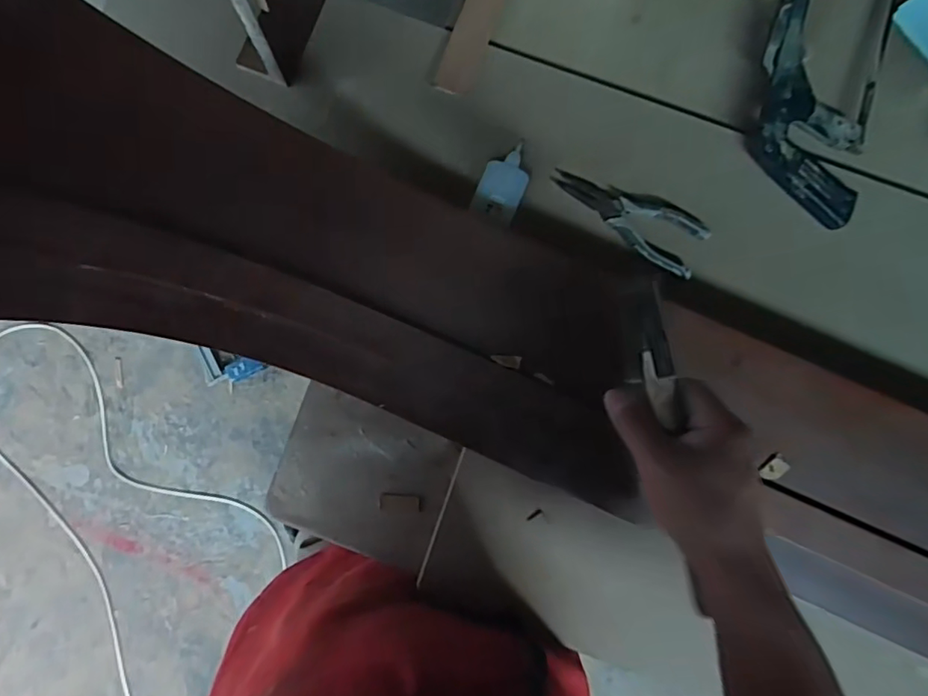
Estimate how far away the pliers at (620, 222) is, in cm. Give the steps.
Edge pixels: (553, 172), (690, 278)
Physical size across the line of sight ≈ 18.1 cm
Size in the image = √((690 - 553)² + (278 - 172)²) = 173 px
Focal length ≈ 550 px
Distance = focal length · physical size / size in the image = 550 · 18.1 / 173 = 57.5 cm
